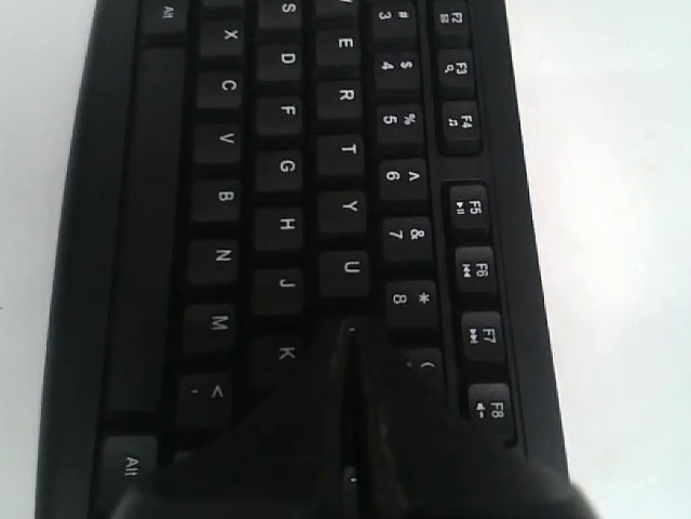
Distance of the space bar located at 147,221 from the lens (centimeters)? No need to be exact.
roughly 16 centimeters
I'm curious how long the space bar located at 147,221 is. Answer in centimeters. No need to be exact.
roughly 11 centimeters
